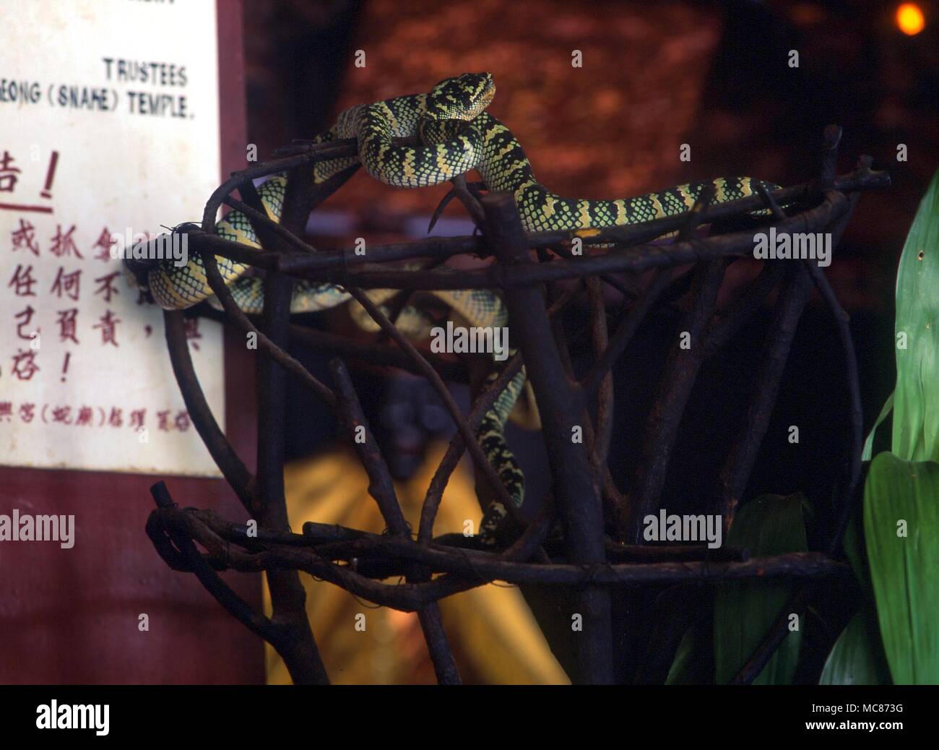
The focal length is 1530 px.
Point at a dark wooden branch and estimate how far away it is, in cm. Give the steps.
Pixel: (557, 437)
Opposite edges: (504, 196), (609, 681)
Apparent size = √((609 − 504)² + (681 − 196)²) = 496 px
Actual size ≈ 35.7 cm
Depth = focal length × actual size ÷ apparent size = 1530 × 35.7 ÷ 496 = 110.1 cm
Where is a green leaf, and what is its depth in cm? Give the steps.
Pixel: (759, 597)
Opposite edges: (753, 683), (773, 496)
Apparent size = √((773 − 753)² + (683 − 496)²) = 188 px
Actual size ≈ 14.9 cm
Depth = focal length × actual size ÷ apparent size = 1530 × 14.9 ÷ 188 = 121.3 cm
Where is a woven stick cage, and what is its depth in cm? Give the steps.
Pixel: (557, 397)
Opposite edges: (152, 493), (851, 340)
Apparent size = √((851 − 152)² + (493 − 340)²) = 716 px
Actual size ≈ 54.2 cm
Depth = focal length × actual size ÷ apparent size = 1530 × 54.2 ÷ 716 = 115.8 cm
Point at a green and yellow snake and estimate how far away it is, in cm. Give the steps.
Pixel: (420, 167)
Opposite edges: (147, 275), (772, 186)
Apparent size = √((772 − 147)² + (275 − 186)²) = 631 px
Actual size ≈ 57.9 cm
Depth = focal length × actual size ÷ apparent size = 1530 × 57.9 ÷ 631 = 140.4 cm
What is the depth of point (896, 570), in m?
1.14
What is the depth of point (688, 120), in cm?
173.4
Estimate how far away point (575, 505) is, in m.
1.11
